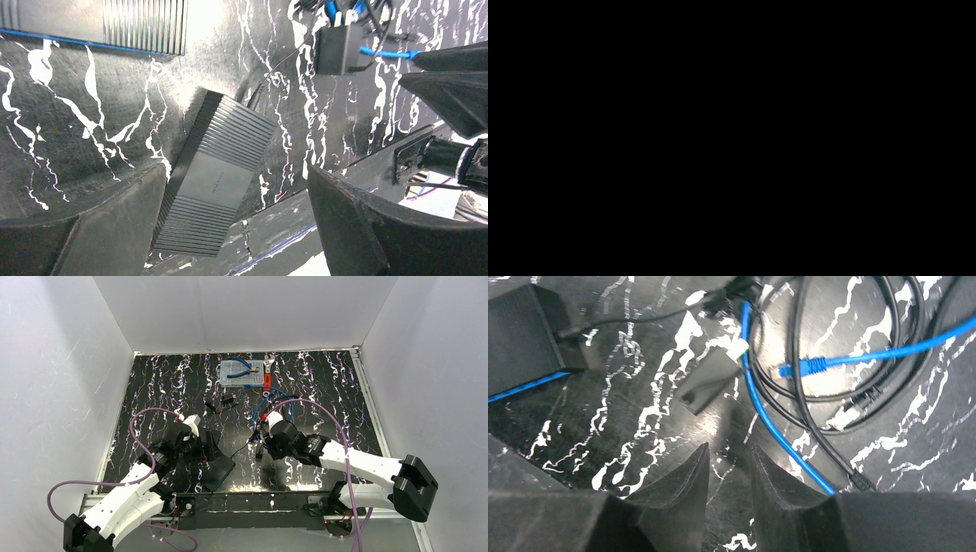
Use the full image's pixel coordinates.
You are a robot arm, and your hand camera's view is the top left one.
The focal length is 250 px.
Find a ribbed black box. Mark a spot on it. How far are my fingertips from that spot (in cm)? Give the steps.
Where the fingertips would meet: at (235, 170), depth: about 14.9 cm
Ribbed black box: at (215, 181), depth: about 21.4 cm
Forward = object depth - fingertip depth = 21.4 - 14.9 = 6.5 cm
Right of the fingertips: about -1.8 cm
Down from the fingertips: about 1.8 cm
Distance = sqrt(forward^2 + right^2 + down^2) = sqrt(6.5^2 + (-1.8)^2 + 1.8^2) = 7.0 cm
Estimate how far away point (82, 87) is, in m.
0.169
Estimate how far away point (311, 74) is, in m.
0.275
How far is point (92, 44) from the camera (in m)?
0.153
